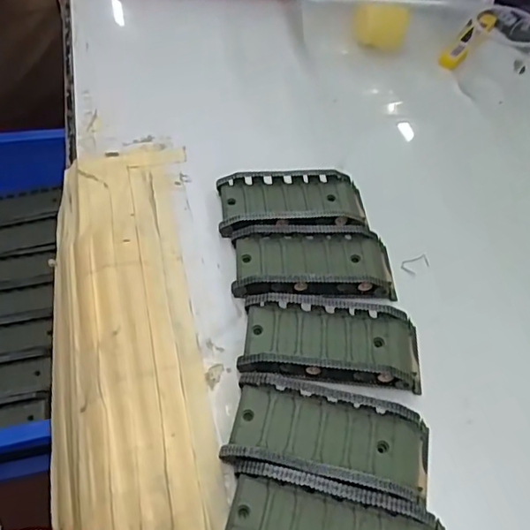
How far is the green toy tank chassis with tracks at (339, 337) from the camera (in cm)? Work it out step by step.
Endpoints: (245, 333), (418, 354)
Real size ≈ 9.5 cm
Size in the image = √((418 − 245)² + (354 − 333)²) = 174 px
Focal length ≈ 550 px
Distance = focal length × real size ÷ size in the image = 550 × 9.5 ÷ 174 = 30.0 cm
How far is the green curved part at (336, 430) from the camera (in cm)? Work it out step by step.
Endpoints: (235, 416), (428, 458)
Real size ≈ 9.6 cm
Size in the image = √((428 − 235)² + (458 − 416)²) = 198 px
Distance = focal length × real size ÷ size in the image = 550 × 9.6 ÷ 198 = 26.7 cm
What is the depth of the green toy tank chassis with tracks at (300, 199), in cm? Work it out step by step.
Endpoints: (220, 204), (359, 193)
Real size ≈ 9.2 cm
Size in the image = √((359 − 220)² + (204 − 193)²) = 139 px
Distance = focal length × real size ÷ size in the image = 550 × 9.2 ÷ 139 = 36.4 cm
